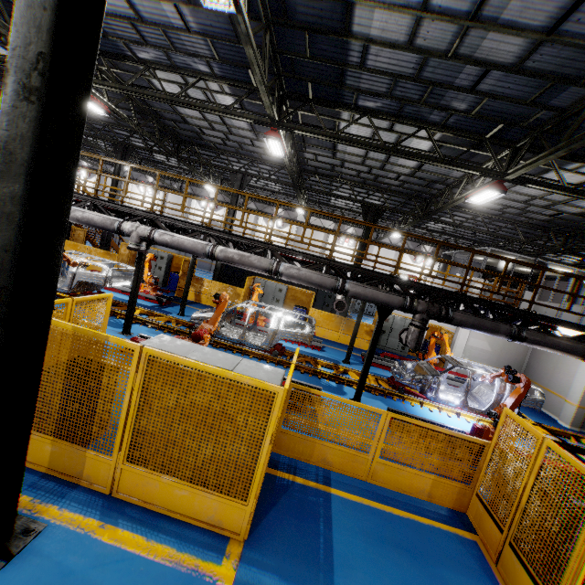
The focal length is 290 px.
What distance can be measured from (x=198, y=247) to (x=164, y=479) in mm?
6283

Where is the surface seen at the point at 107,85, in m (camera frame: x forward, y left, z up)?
(10.27, 6.50, 7.27)

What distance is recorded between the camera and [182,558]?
3604 millimetres

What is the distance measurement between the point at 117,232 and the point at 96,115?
13710 millimetres

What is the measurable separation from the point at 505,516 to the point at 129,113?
2118 centimetres

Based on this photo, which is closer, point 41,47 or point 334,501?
point 41,47

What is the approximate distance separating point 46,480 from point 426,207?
18333mm

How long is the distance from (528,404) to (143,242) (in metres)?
13.7

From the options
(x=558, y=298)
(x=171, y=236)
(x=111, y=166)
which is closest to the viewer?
(x=171, y=236)

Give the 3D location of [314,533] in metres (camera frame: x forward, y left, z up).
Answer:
(4.41, -0.34, -3.63)

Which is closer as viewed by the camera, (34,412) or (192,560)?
(34,412)

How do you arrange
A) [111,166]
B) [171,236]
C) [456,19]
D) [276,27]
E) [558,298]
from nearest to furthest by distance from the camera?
[456,19]
[276,27]
[171,236]
[558,298]
[111,166]

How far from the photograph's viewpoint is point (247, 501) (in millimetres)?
3971

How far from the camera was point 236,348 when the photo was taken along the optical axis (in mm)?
11039

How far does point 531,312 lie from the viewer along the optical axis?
8.50m

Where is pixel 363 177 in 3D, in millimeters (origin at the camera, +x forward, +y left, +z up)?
(16000, -3875, 6275)

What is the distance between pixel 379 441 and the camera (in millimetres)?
5730

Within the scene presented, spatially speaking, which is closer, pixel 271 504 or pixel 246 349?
pixel 271 504

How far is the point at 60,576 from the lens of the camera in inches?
123

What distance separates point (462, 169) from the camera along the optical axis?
9.31 meters

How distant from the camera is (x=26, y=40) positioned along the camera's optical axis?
7.91 feet

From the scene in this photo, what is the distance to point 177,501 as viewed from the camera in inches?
161

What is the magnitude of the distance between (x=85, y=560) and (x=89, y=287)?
36.2ft
